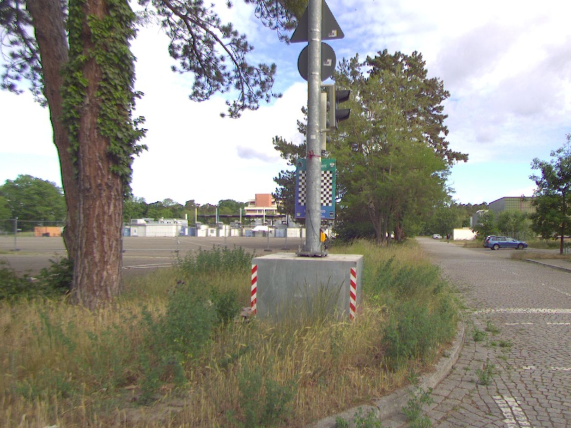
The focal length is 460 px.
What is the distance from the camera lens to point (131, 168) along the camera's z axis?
7158 millimetres

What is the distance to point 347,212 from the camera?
38.0 meters

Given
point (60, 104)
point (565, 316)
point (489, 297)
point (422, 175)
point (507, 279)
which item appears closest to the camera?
point (60, 104)

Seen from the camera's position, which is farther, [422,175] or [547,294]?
[422,175]

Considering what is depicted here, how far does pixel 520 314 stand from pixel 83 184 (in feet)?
25.8

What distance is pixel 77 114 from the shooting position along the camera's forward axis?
6.81 metres

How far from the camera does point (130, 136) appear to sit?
276 inches

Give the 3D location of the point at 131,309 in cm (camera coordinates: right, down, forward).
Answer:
(-207, 125, 640)

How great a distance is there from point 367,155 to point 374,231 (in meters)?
6.33

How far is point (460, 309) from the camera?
29.5 feet

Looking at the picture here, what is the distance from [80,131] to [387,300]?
5059 millimetres

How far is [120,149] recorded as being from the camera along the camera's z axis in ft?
22.5

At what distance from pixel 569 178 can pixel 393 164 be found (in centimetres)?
1189

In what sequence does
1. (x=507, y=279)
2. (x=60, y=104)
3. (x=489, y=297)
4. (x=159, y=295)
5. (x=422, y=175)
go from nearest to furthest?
(x=60, y=104) < (x=159, y=295) < (x=489, y=297) < (x=507, y=279) < (x=422, y=175)

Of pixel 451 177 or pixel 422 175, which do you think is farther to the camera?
pixel 451 177

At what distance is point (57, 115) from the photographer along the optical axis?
6.73m

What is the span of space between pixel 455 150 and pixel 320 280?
144ft

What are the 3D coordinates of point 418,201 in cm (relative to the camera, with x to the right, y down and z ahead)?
(1055, -100, 3544)

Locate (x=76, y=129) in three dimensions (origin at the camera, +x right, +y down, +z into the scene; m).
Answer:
(-2.97, -1.16, 6.92)

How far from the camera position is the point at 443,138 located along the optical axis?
4711cm

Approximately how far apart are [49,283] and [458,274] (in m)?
14.0

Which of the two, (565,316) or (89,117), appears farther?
(565,316)

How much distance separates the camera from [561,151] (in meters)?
30.1
